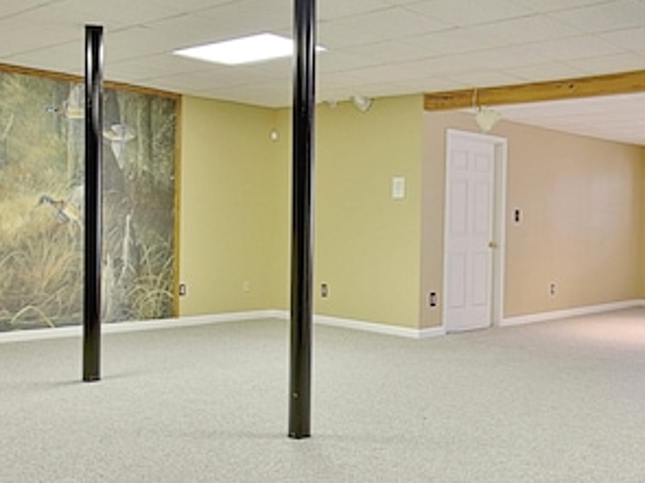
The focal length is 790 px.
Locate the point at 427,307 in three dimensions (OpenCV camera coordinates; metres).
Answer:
(1.02, 0.63, 7.56)

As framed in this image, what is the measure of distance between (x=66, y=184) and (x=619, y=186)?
6749 millimetres

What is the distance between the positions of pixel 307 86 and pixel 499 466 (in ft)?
6.70

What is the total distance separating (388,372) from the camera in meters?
5.76

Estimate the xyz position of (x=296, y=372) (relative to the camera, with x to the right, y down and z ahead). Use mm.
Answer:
(-118, 660, 4073)

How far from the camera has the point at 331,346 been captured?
6.93 metres

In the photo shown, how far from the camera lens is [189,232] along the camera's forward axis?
8374 millimetres

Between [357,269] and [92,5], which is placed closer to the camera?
[92,5]

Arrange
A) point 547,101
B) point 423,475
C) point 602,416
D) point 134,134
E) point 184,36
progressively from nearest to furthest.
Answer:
point 423,475
point 602,416
point 184,36
point 547,101
point 134,134

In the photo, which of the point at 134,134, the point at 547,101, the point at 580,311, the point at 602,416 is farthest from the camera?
the point at 580,311

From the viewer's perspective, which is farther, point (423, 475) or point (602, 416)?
point (602, 416)

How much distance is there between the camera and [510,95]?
684 centimetres

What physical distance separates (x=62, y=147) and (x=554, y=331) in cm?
501

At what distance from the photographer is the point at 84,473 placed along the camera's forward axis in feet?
11.9

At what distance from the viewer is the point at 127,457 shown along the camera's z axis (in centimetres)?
382

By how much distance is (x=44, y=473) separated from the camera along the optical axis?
364cm

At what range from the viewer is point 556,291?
9.12 meters

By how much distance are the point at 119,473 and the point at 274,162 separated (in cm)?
573

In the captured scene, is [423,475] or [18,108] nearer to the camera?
[423,475]

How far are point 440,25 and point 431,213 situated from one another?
9.91 feet

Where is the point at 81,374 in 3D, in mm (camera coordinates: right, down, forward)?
(-1597, 909, 5765)

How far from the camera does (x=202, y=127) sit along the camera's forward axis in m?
8.46

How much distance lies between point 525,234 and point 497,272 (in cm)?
64
